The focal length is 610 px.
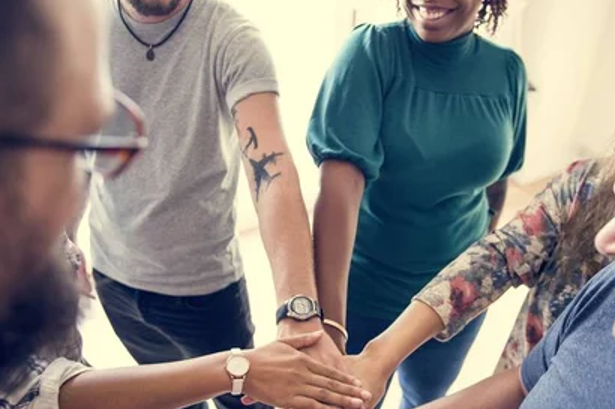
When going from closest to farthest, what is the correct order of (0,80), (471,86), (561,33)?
1. (0,80)
2. (471,86)
3. (561,33)

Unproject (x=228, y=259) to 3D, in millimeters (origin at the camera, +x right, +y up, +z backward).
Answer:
(-197, -140, -1550)

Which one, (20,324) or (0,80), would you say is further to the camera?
(20,324)

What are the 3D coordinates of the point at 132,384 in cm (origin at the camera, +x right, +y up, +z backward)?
(-29, -30, -105)

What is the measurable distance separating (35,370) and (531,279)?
0.90m

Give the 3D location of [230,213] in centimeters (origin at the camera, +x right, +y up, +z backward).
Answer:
(-19, -2, -154)

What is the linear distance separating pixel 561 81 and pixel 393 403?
6.90 feet

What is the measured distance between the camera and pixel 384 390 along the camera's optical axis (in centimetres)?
128

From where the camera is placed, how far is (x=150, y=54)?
137 centimetres

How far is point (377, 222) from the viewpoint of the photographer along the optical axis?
59.2 inches

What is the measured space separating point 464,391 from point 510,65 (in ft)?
2.71

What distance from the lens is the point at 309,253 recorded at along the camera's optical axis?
4.18 ft

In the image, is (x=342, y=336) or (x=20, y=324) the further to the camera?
(x=342, y=336)

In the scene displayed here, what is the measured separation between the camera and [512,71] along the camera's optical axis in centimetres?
150

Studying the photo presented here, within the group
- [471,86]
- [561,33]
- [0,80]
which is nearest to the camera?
[0,80]

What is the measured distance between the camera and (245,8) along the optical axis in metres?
2.50

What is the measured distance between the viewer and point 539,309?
1172 millimetres

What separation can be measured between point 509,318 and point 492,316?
72mm

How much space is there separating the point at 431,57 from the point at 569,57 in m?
2.20

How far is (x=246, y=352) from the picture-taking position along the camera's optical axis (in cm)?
112

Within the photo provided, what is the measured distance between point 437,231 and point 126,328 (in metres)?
0.87

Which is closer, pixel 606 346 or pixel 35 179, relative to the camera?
pixel 35 179

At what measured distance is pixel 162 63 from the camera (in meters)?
1.37
